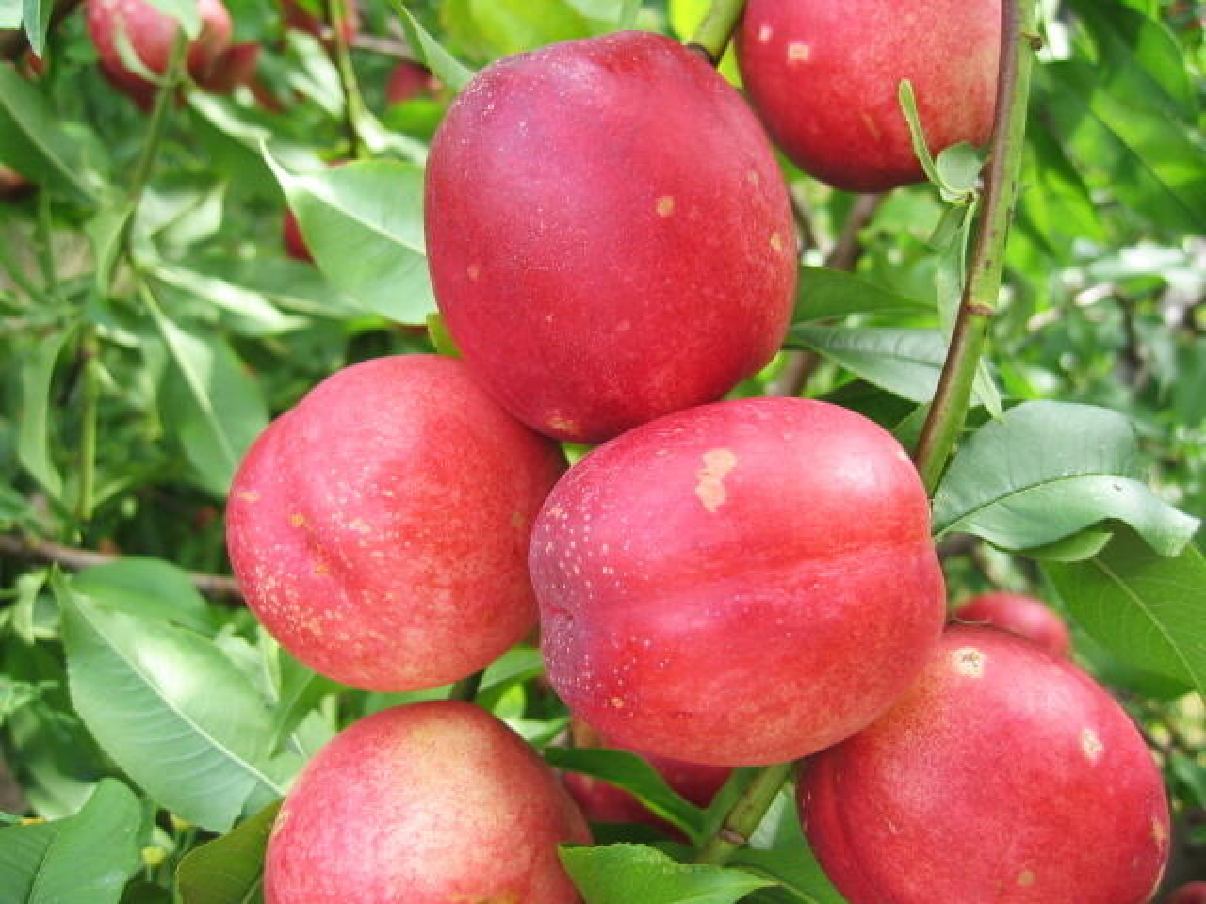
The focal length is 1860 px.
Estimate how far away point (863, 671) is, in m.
0.299
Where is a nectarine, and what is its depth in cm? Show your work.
Position in the image: (739, 581)
Endpoints: (543, 626), (928, 539)
Apparent size = √((928 − 543)² + (626 − 539)²) = 395 px
Real size ≈ 6.4 cm
Depth = focal length × real size / apparent size = 1860 × 6.4 / 395 = 30.1 cm
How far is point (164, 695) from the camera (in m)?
0.393
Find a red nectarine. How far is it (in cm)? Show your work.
Position in the image: (607, 232)
Endpoints: (570, 44), (645, 420)
Apparent size = √((645 − 570)² + (420 − 44)²) = 383 px
Real size ≈ 6.6 cm
Depth = focal length × real size / apparent size = 1860 × 6.6 / 383 = 32.1 cm
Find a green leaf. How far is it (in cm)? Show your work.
Position in the image: (1054, 481)
Endpoints: (946, 475), (1197, 520)
Apparent size = √((1197 − 946)² + (520 − 475)²) = 255 px
Real size ≈ 4.7 cm
Depth = focal length × real size / apparent size = 1860 × 4.7 / 255 = 34.3 cm
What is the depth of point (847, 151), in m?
0.364
